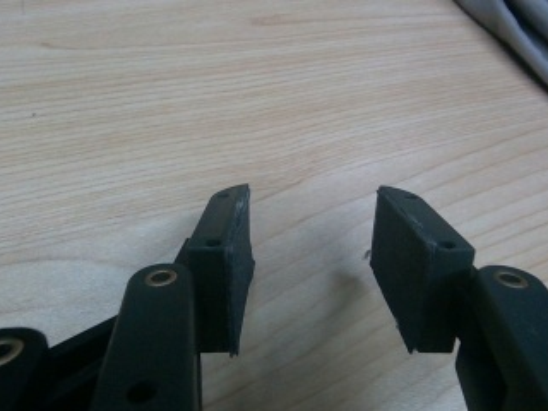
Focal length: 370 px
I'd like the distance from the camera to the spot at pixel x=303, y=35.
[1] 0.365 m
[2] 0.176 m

2

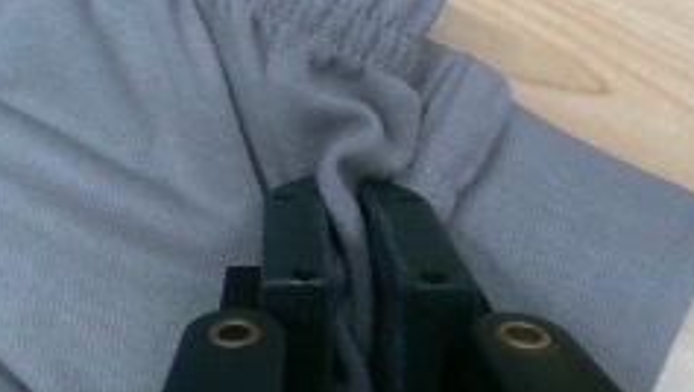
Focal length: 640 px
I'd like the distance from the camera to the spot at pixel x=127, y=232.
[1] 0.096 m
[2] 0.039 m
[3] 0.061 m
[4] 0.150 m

1

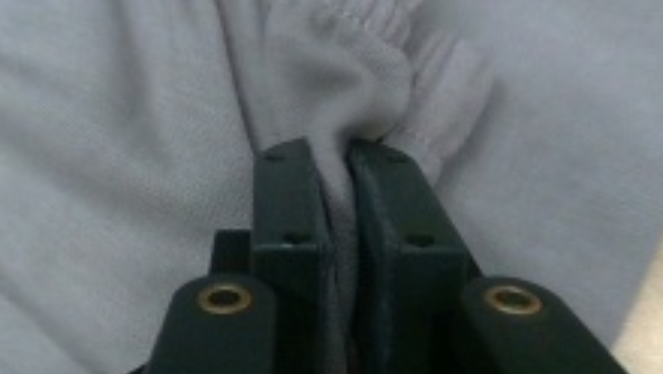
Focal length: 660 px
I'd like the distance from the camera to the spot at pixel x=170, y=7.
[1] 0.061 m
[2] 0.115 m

2

